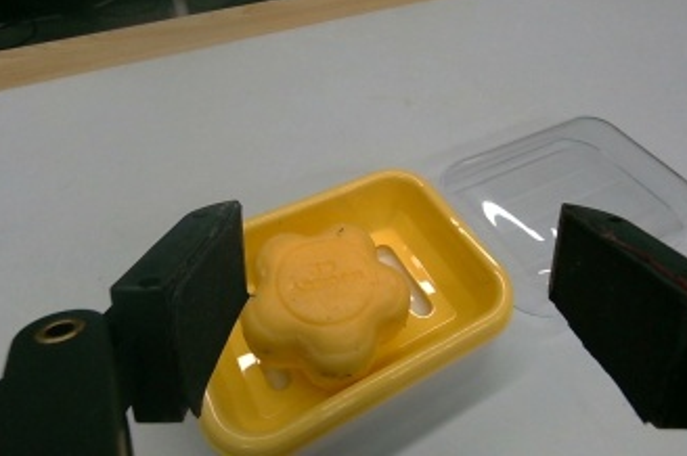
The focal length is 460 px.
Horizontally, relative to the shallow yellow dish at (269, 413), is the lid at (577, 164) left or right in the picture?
right

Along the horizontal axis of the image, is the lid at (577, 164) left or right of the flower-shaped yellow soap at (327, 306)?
right

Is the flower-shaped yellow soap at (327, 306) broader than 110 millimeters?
No.

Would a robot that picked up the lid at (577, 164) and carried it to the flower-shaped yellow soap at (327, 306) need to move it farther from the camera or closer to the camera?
closer

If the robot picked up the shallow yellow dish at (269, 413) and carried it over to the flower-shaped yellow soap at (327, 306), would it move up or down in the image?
up

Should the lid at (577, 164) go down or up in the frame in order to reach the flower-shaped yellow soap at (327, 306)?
down

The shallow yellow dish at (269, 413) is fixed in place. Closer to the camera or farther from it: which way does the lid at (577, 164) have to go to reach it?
closer

